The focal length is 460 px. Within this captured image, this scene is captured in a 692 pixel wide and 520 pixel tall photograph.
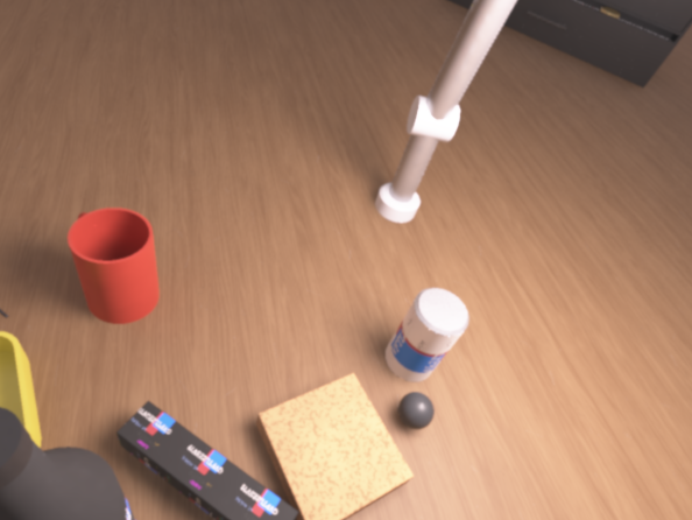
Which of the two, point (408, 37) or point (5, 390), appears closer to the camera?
point (5, 390)

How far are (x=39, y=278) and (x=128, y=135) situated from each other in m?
0.32

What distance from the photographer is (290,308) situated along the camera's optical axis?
2.045 ft

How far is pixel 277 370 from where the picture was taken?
55.9 centimetres

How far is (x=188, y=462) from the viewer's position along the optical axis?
0.43 m

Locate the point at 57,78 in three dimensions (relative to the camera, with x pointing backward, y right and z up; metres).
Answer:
(-0.837, -0.535, 0.336)

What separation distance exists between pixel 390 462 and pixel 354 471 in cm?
4.2

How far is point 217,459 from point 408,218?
19.52 inches

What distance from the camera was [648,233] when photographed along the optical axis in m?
0.96

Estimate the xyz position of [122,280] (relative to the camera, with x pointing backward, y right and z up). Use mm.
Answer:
(-494, -243, -22)

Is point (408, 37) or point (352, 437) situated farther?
point (408, 37)

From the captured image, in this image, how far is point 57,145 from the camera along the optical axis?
0.72 m

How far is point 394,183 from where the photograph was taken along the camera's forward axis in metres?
0.76

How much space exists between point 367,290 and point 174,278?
272 mm

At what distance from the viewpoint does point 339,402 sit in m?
0.52

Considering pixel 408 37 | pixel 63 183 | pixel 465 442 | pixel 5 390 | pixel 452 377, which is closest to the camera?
pixel 5 390

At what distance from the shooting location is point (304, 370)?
568mm
